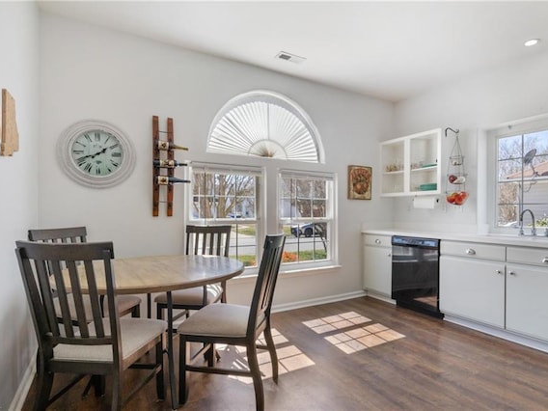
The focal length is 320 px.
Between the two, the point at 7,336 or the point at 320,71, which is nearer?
the point at 7,336

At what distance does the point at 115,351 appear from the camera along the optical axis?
143 centimetres

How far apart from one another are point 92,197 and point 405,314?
3311 millimetres

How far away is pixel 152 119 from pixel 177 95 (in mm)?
350

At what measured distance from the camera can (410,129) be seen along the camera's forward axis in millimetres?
4332

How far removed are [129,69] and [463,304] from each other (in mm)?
3818

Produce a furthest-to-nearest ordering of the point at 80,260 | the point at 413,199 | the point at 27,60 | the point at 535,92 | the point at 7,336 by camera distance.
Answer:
the point at 413,199 → the point at 535,92 → the point at 27,60 → the point at 7,336 → the point at 80,260

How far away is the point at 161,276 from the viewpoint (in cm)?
180

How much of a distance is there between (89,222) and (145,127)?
0.96m

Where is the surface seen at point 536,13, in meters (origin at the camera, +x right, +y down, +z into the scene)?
(2.07, -1.51, 2.48)

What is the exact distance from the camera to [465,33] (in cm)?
276

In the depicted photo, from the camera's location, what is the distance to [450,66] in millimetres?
3404

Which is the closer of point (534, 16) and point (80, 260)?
point (80, 260)

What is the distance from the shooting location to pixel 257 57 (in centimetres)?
324

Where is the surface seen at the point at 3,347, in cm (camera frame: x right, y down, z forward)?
(-144, 76, 170)

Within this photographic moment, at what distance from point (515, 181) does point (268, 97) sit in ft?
9.24

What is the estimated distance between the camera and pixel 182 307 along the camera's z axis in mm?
2344

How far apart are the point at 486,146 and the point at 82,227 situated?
415 cm

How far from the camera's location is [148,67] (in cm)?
292

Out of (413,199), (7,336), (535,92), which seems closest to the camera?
(7,336)

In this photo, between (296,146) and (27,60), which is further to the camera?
(296,146)

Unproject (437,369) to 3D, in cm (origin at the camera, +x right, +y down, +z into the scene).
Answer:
(117, 117, 226)

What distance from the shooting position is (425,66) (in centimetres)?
342
